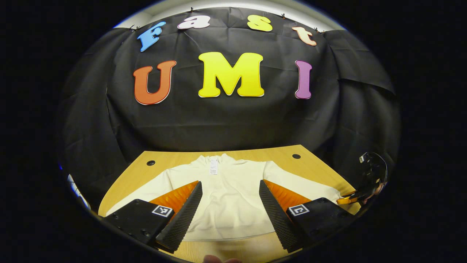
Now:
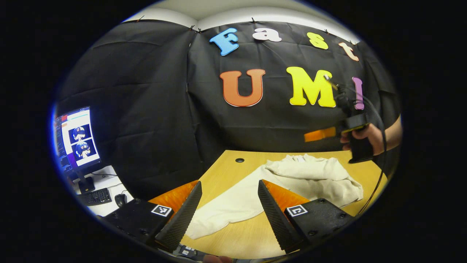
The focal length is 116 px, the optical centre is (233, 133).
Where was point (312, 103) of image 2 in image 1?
[228, 93]
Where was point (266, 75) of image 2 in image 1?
[176, 67]
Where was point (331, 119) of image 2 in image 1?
[257, 111]
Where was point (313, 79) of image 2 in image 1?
[232, 65]
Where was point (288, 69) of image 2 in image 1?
[201, 56]
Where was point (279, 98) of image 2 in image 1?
[189, 91]
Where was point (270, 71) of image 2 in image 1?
[182, 61]
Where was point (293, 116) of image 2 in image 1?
[205, 110]
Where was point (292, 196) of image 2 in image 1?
on the gripper
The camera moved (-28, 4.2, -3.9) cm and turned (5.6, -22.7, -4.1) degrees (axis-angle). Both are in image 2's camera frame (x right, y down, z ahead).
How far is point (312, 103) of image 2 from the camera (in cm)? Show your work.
Same point in image 1: (228, 93)
Lens distortion: too large to triangulate
Depth by eye: about 57.9 cm
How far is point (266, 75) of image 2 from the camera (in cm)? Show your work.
Same point in image 1: (176, 67)
Lens distortion: too large to triangulate
Depth by eye: about 64.7 cm
